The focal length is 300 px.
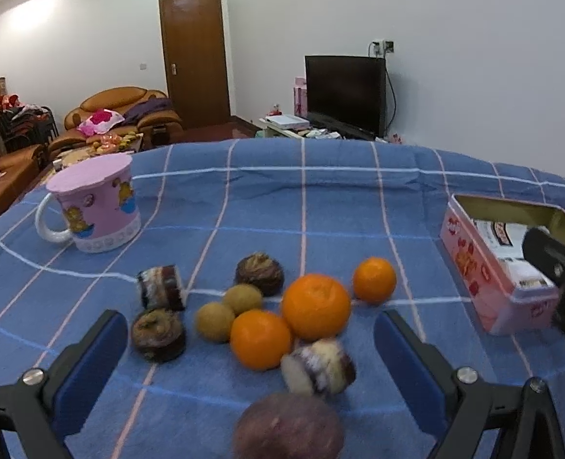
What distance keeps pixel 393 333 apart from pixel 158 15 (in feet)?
14.790

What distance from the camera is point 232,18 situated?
3357 millimetres

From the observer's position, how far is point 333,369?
140 millimetres

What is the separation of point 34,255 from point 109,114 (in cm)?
329.7

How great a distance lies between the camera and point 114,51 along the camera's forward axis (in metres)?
2.999

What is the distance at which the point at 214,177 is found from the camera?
35.0 centimetres

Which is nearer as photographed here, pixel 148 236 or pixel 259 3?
pixel 148 236

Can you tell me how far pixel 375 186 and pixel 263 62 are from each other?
123.81 inches

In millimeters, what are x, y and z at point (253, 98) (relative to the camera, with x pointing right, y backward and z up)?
(-332, -3417, 1622)

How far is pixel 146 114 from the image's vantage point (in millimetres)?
2926

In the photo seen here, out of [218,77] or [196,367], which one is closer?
[196,367]

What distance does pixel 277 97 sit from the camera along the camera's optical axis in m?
2.836

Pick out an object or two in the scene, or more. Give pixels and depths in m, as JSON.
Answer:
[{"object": "closed brown wooden door", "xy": [194, 59], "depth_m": 3.584}, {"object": "pink cartoon-printed mug", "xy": [98, 207], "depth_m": 0.248}, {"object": "TV", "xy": [344, 93], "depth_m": 1.644}]

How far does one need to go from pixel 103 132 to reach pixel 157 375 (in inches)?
128.00

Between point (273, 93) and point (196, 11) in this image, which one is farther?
point (196, 11)

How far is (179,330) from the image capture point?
17.5cm

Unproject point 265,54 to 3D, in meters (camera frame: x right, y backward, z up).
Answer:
(-0.143, -2.799, 1.876)

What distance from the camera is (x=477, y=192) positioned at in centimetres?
31.3
